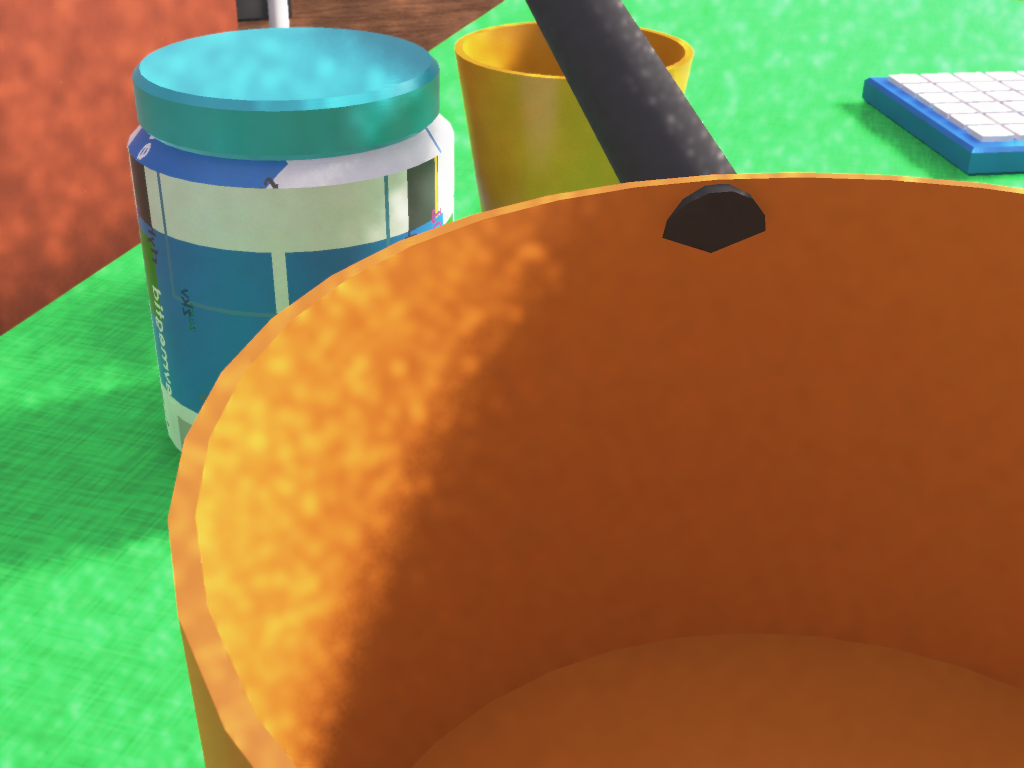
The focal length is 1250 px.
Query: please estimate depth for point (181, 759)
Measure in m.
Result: About 0.261 m
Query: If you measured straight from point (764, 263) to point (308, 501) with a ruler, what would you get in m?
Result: About 0.107 m
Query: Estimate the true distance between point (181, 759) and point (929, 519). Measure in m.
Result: About 0.168 m
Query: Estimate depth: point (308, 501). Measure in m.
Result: About 0.198 m
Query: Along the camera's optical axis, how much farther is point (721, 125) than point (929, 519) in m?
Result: About 0.389 m
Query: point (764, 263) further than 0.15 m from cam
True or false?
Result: True
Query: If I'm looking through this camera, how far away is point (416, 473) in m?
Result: About 0.229 m
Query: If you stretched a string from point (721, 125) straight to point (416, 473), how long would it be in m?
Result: About 0.476 m
